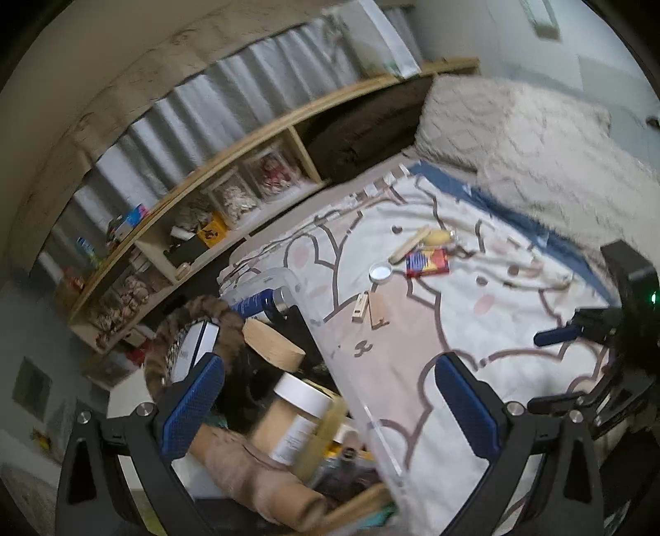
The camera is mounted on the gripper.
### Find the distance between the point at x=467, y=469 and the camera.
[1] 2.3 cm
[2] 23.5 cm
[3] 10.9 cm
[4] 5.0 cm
2

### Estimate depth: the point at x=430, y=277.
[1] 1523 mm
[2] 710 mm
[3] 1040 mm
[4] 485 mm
4

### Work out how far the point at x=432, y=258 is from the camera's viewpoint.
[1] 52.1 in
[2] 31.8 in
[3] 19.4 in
3

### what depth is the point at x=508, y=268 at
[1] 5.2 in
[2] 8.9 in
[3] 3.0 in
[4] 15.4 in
4

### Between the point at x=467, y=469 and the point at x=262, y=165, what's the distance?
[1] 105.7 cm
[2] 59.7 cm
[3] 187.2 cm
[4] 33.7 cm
1

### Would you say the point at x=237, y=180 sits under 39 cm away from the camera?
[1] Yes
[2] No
2

